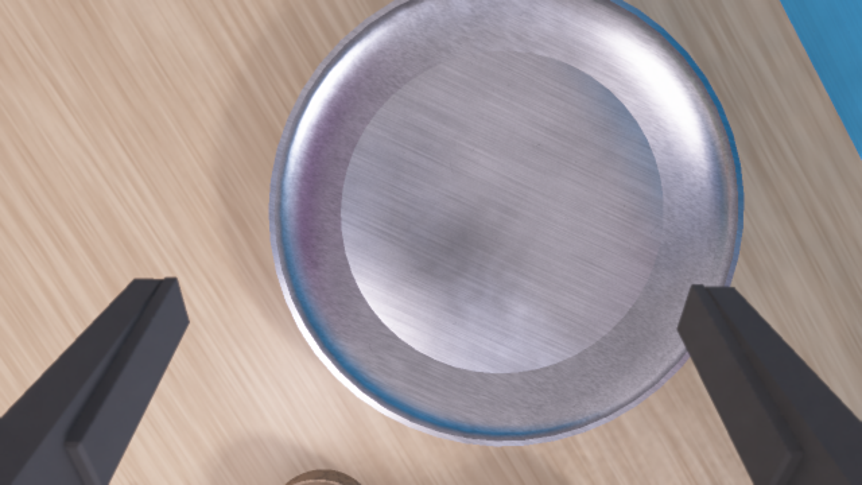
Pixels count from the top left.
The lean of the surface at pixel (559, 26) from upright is 68 degrees.
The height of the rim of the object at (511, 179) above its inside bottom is 1.4 cm.
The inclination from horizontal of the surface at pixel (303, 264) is 28 degrees.
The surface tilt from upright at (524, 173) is 90 degrees.
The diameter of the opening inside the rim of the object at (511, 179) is 19.6 cm.
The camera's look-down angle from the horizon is 84 degrees.
